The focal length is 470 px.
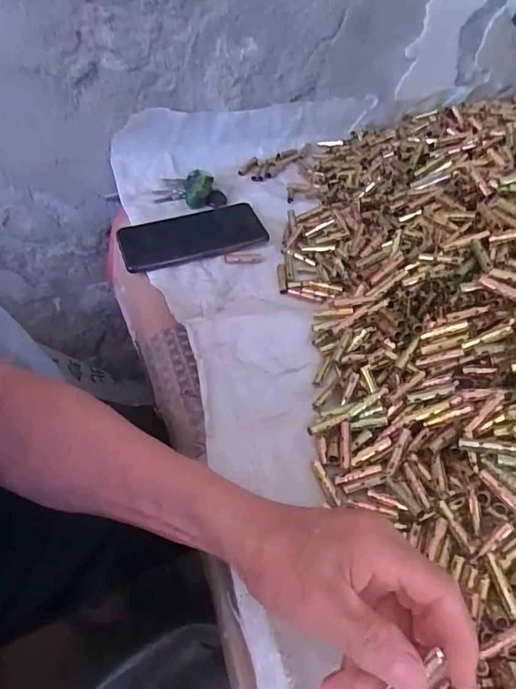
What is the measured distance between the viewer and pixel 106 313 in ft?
2.584

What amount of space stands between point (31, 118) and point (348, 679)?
0.611 m

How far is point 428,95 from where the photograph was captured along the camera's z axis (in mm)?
704

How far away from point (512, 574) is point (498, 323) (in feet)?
0.605

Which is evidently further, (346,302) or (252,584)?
(346,302)

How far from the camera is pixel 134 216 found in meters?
0.574

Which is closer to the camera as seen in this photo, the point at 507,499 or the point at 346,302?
the point at 507,499

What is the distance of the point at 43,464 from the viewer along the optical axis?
33.4 cm

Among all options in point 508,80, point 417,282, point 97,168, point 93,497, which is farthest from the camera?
point 508,80

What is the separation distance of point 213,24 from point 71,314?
47.2 cm

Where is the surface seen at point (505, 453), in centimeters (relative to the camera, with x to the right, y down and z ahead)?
(17.9, 7.9, 34.1)

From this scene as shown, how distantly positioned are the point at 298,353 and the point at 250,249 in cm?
15.8

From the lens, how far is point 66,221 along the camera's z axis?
0.650 meters

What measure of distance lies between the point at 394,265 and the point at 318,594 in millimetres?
311

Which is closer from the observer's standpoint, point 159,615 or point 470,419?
point 470,419

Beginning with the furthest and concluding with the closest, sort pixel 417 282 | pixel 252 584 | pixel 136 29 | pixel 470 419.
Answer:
1. pixel 136 29
2. pixel 417 282
3. pixel 470 419
4. pixel 252 584

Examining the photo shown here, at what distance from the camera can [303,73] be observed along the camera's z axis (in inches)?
24.40

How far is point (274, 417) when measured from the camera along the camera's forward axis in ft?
1.305

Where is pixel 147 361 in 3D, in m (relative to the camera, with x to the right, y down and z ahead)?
(-0.108, 0.016, 0.458)

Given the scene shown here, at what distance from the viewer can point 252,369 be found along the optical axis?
0.428 m

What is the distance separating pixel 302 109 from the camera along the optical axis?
0.648 metres

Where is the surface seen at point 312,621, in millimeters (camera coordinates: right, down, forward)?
(27, 137, 233)

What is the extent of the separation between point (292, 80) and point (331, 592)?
1.990ft
